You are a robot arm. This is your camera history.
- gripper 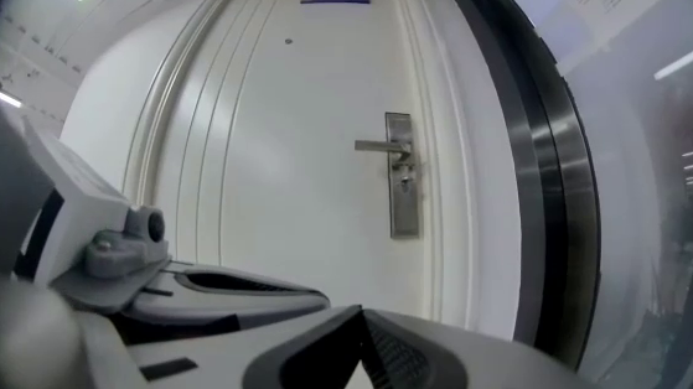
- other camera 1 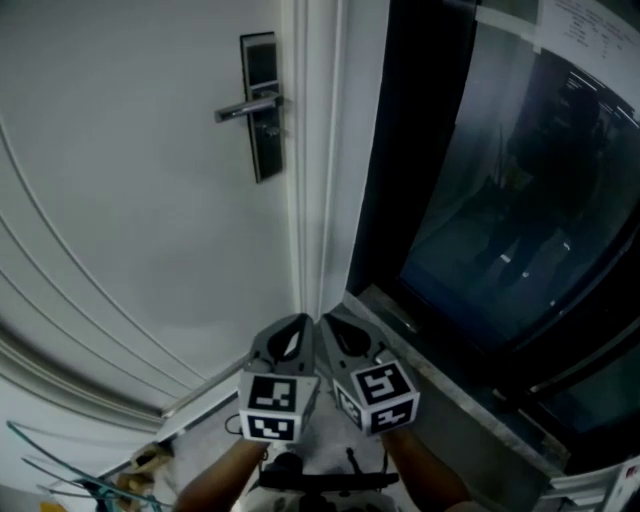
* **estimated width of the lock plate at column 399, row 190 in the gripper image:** 77 millimetres
